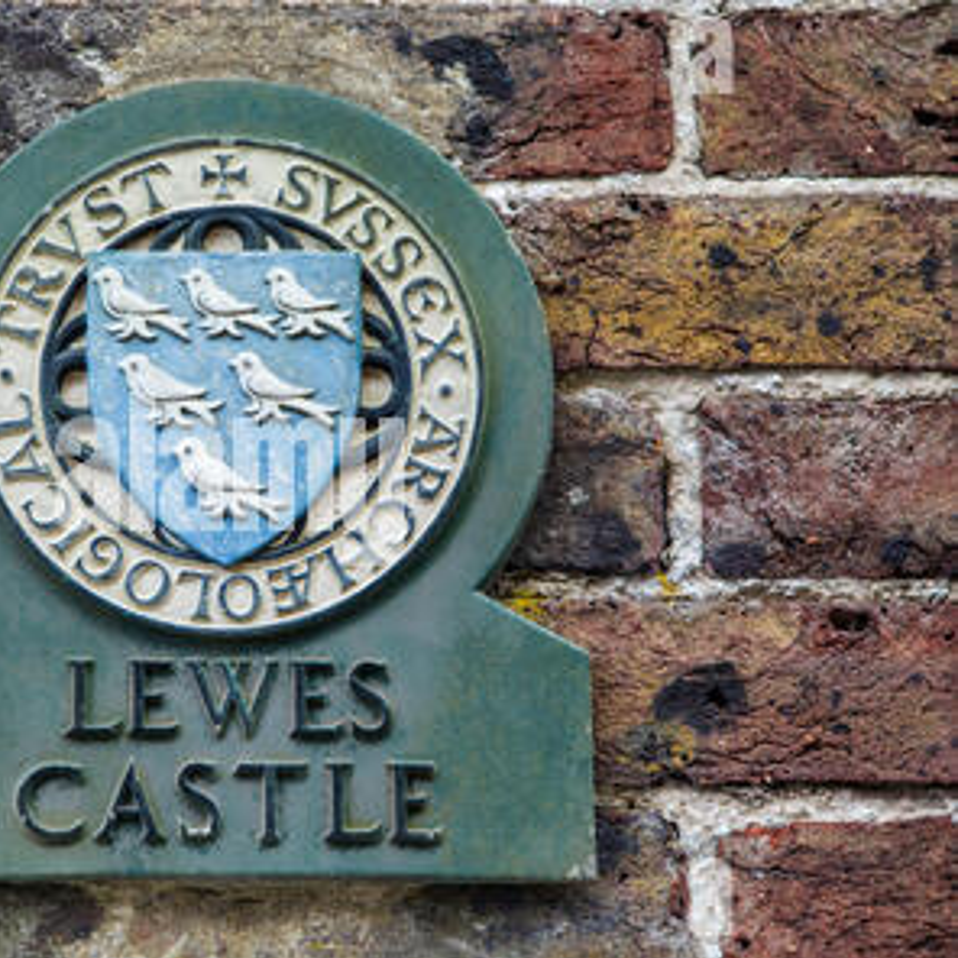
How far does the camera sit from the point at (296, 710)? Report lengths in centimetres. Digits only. 63.9
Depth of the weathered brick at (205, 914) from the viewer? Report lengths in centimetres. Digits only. 64.2
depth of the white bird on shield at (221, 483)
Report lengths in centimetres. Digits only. 64.2
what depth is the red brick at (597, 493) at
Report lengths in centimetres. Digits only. 66.1
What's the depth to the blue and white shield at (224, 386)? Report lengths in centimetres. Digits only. 64.7
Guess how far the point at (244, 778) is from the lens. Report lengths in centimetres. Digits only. 63.6
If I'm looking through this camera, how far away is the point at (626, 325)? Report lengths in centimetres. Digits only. 66.8
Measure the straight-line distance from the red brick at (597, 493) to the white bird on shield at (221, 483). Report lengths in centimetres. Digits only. 10.2
